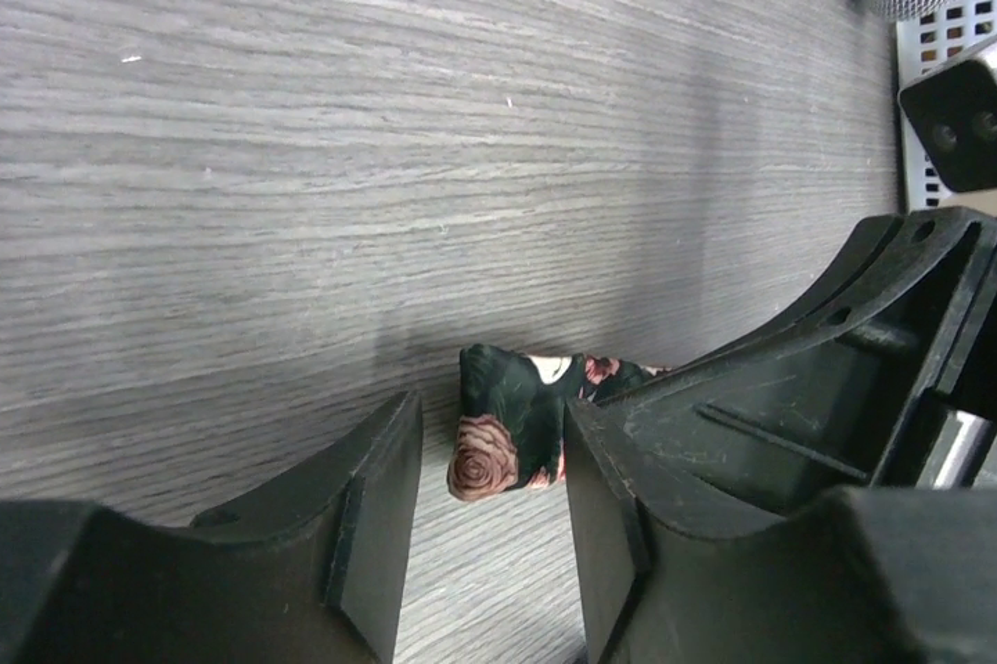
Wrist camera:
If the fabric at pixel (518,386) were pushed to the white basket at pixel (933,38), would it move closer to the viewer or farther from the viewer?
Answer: Farther
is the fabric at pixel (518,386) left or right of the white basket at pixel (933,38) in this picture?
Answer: Left
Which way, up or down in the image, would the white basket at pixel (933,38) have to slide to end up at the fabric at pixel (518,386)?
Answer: Down
